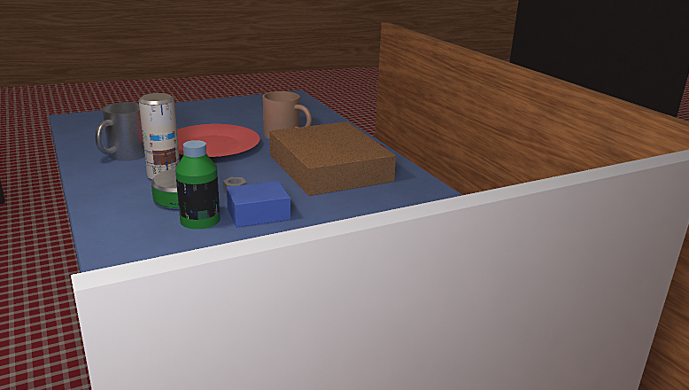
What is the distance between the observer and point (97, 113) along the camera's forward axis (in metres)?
1.280

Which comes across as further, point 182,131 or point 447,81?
point 447,81

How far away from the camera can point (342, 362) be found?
0.492m

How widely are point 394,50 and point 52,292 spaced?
1263mm

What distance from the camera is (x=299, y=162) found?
96.4cm

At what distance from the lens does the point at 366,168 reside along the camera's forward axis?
3.208ft

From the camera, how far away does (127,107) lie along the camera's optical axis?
1.082 meters

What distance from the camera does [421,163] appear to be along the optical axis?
1478 mm

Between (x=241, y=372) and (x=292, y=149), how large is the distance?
59.0 cm

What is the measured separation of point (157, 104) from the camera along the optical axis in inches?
36.36

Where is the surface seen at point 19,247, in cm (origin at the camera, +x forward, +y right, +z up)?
(209.8, -111.5, -18.1)

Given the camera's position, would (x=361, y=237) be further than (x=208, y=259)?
Yes

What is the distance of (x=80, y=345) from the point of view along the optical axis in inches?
65.05

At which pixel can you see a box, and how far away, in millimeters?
(258, 203), 849 millimeters

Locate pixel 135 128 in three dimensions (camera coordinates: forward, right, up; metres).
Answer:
(1.040, -0.357, 0.112)

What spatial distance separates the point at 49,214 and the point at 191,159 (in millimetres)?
1777

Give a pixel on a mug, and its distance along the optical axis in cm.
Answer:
(282, 112), 114.9 cm

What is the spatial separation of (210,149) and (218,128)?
9.3 centimetres

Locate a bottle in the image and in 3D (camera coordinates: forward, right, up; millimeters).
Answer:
(197, 187), at (818, -196, 10)
